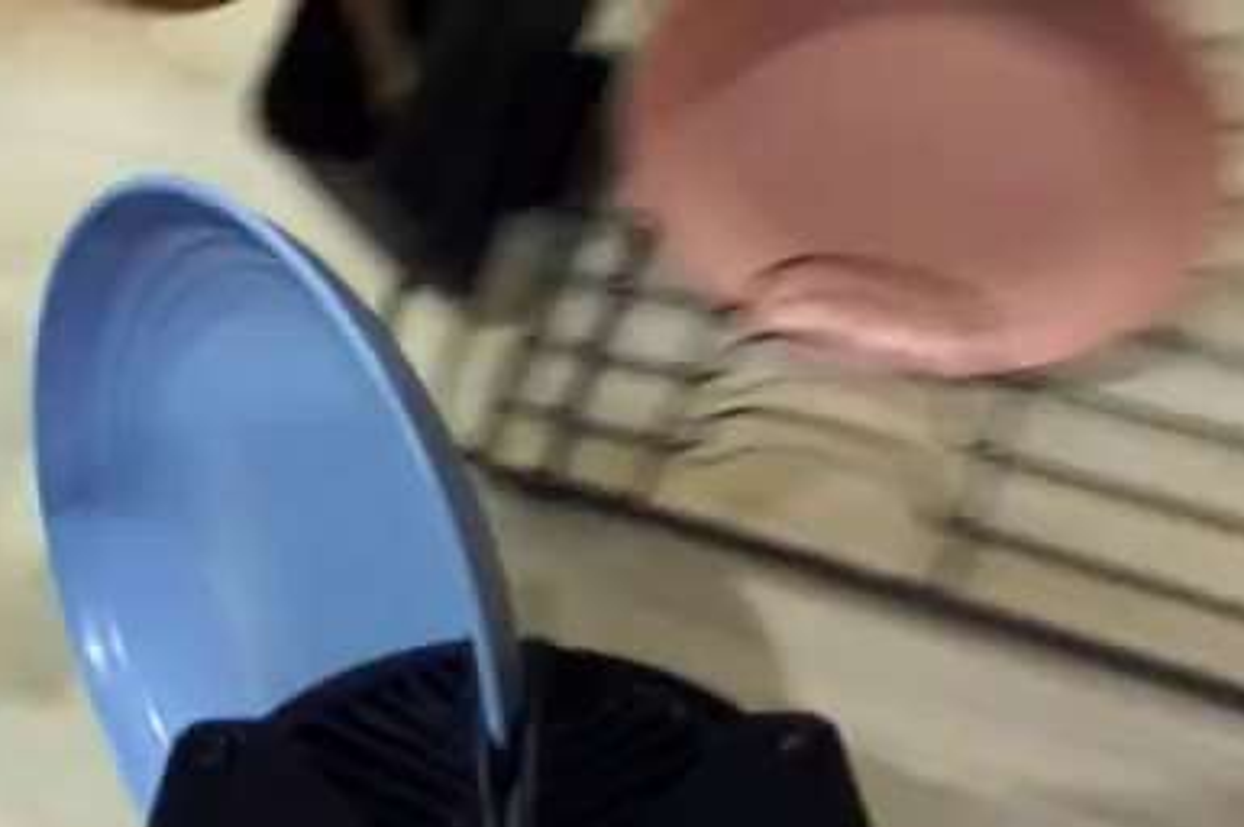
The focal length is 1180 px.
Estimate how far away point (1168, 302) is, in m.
0.357
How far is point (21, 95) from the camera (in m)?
0.560
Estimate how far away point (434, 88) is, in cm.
36.1
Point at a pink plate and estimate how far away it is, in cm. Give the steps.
Position in the image: (925, 166)
Edges: (625, 187), (1216, 187)
Apparent size = 1216 - 625 = 591 px
True size ~ 17.4 cm
Depth = focal length * true size / apparent size = 1180 * 17.4 / 591 = 34.7 cm
